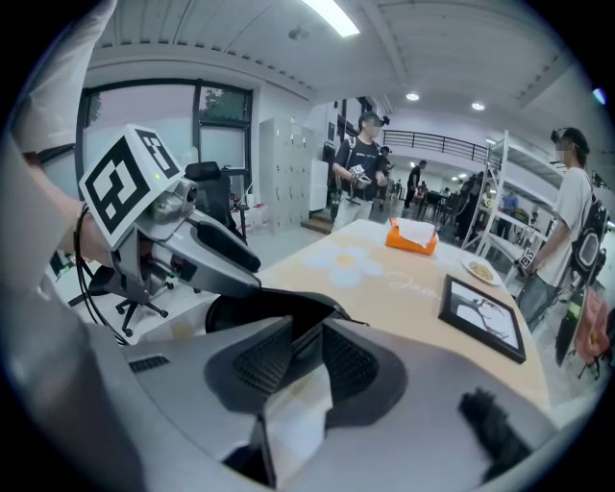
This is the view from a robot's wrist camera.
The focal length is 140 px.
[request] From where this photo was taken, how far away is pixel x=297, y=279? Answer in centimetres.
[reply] 26.7 cm or so.
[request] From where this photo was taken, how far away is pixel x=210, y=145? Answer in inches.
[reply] Depth: 67.4 in.
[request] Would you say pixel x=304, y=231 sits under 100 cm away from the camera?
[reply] No.
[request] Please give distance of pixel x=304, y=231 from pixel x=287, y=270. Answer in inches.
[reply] Looks like 90.2 in.
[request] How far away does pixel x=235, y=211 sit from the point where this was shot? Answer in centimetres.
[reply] The camera is 170.8 cm from pixel x=235, y=211.
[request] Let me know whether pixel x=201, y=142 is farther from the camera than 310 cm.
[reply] No.
